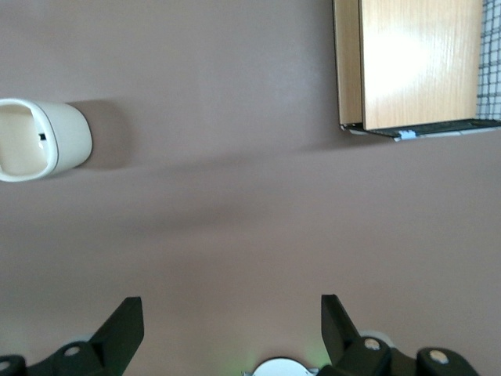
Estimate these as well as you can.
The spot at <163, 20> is 0.000 m above the work surface.
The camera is 0.600 m above the work surface.
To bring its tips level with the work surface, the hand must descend 0.463 m.
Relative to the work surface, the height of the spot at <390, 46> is 0.142 m.
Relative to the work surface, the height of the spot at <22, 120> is 0.074 m.
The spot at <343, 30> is 0.030 m above the work surface.
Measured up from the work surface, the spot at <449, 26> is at 0.142 m.
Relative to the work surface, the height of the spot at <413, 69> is 0.143 m.
